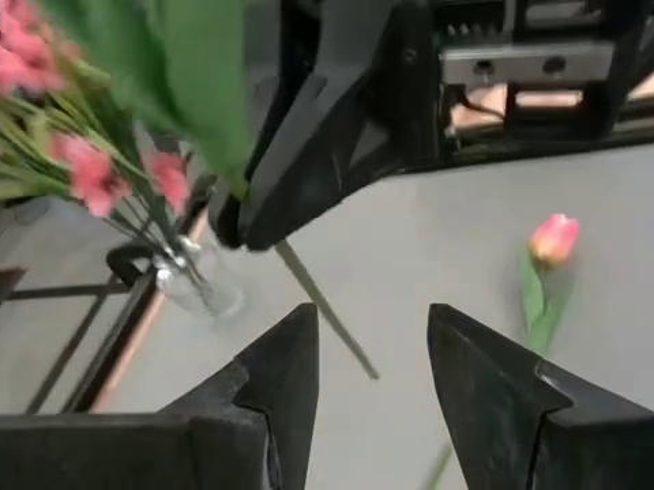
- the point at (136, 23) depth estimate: 7 centimeters
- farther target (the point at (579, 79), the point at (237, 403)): the point at (579, 79)
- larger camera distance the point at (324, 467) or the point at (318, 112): the point at (324, 467)
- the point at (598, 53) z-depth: 12 centimeters
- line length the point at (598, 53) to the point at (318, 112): 8 centimeters
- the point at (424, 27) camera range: 12 centimeters
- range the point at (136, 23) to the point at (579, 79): 12 centimeters
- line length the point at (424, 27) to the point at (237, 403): 11 centimeters
